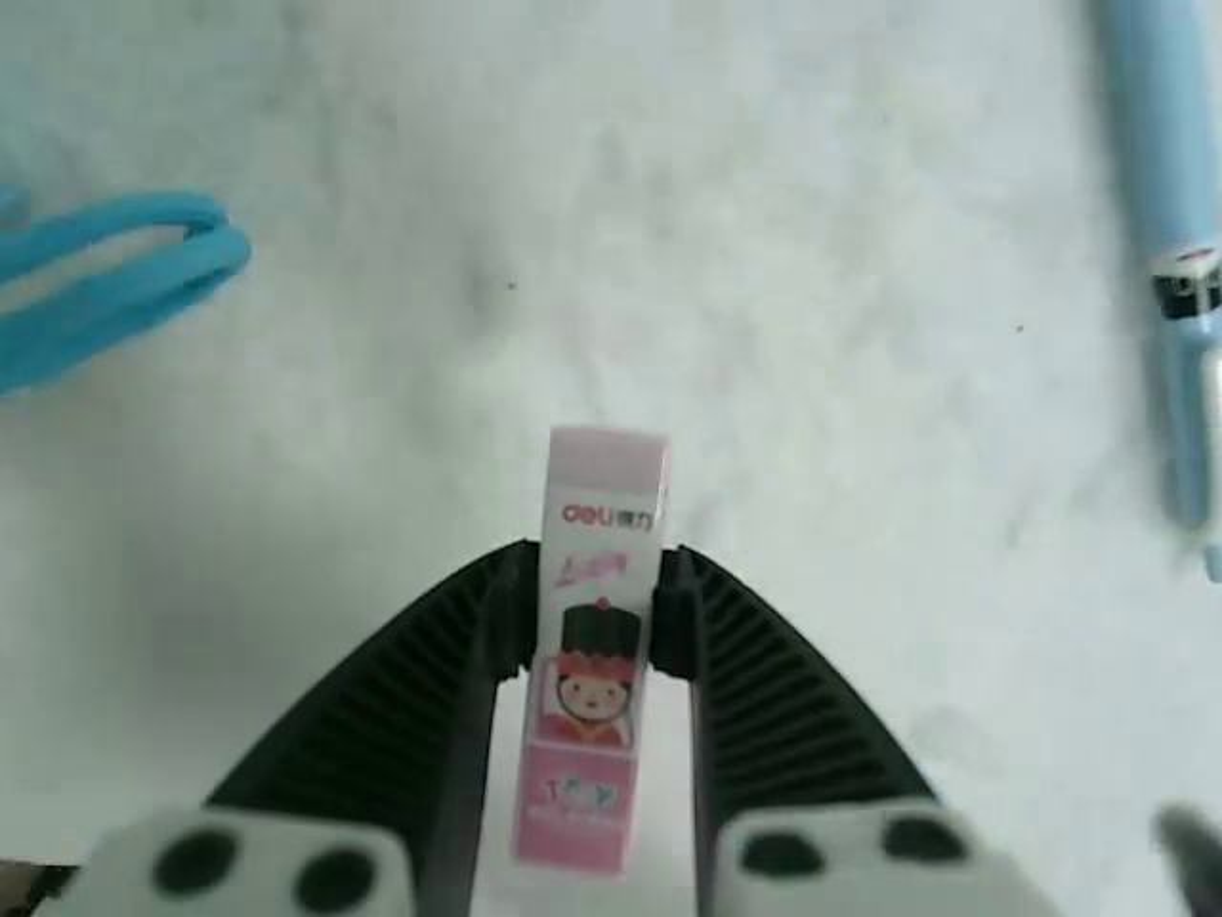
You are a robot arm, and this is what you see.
In real life, the pink eraser is about 0.07 m long.
In this image, the depth of the blue pen is roughly 0.16 m.
The blue pen at (1167, 191) lies at a distance from the pink eraser at (606, 503) of about 0.12 m.
